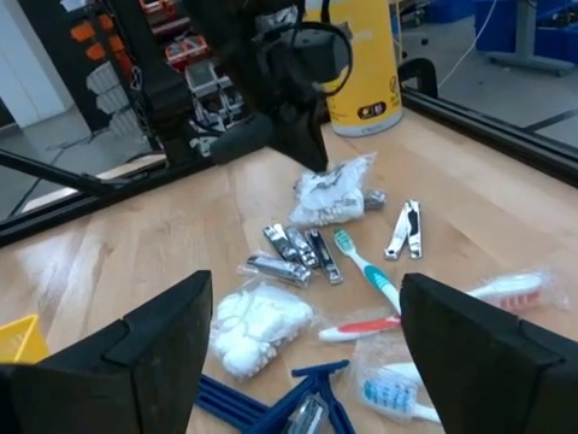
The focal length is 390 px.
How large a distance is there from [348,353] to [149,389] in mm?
239

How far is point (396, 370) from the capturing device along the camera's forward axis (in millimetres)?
252

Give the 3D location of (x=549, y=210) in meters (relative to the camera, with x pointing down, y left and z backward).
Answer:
(-0.006, -0.227, -0.351)

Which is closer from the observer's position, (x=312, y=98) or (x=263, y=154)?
(x=312, y=98)

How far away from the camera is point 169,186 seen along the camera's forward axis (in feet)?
2.11

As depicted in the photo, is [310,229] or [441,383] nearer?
[441,383]

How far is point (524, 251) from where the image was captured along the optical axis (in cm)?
32.0

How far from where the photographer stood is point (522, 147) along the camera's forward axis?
41.7cm

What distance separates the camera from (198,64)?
86.01 inches

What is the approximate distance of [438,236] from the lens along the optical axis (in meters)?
0.36

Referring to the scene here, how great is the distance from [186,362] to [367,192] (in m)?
0.39

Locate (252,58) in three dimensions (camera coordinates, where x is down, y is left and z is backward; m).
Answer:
(-0.136, 0.032, -0.332)

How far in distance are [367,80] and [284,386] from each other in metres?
0.42

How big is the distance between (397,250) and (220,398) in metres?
0.20

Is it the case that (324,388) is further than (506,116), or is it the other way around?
(506,116)

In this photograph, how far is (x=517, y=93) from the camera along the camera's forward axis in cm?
254.3

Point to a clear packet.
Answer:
[334,192]

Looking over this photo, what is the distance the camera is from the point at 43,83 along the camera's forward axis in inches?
172.27
